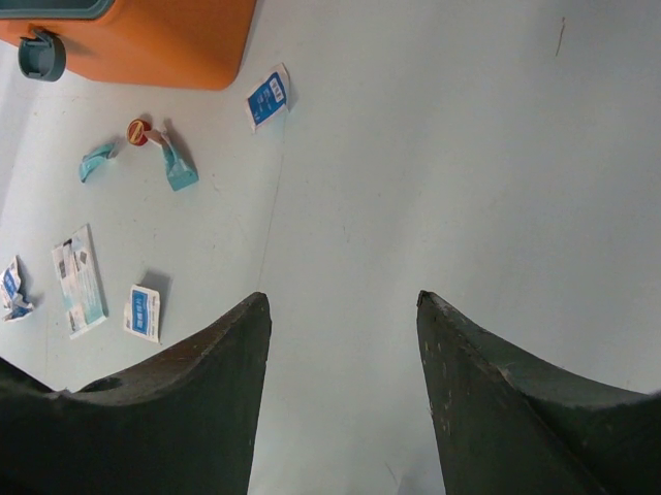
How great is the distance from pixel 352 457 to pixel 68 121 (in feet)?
1.540

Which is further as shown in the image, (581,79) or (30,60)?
(30,60)

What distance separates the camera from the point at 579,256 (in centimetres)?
26.1

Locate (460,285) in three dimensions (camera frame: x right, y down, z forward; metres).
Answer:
(0.086, 0.025, 0.292)

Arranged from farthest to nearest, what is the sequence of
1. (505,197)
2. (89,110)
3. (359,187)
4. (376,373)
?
1. (89,110)
2. (359,187)
3. (376,373)
4. (505,197)

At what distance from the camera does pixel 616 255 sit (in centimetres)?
25.3

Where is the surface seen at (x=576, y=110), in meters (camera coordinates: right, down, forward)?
(0.154, -0.085, 0.271)

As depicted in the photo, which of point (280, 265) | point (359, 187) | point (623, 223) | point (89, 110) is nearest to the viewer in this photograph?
point (623, 223)

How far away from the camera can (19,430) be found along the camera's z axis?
4.0cm

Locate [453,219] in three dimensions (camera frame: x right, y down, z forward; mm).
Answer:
(84, -19, 299)

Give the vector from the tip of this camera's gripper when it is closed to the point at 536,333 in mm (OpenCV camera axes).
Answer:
(122, 35, 118)

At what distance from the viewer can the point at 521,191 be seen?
0.281 metres

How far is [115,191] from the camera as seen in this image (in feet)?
1.505

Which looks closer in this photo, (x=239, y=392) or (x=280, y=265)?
(x=239, y=392)

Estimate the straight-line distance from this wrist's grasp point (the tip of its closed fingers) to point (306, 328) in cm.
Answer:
19.9

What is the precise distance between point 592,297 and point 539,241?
4.4 cm

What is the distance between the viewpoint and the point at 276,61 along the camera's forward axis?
38.2cm

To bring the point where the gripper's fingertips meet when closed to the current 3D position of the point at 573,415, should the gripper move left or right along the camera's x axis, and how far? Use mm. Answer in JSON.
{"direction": "right", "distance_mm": 22}

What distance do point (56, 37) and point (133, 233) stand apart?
6.96 inches

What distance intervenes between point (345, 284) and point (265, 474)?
16.3cm

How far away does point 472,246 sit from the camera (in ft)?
0.955

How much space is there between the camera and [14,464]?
40mm

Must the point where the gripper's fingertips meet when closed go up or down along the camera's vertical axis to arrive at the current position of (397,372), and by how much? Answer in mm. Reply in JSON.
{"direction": "down", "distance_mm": 69}

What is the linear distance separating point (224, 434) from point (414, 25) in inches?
12.68

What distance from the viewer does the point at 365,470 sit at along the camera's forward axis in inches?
12.14

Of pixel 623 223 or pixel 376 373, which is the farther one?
pixel 376 373

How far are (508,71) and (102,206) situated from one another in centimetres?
40.1
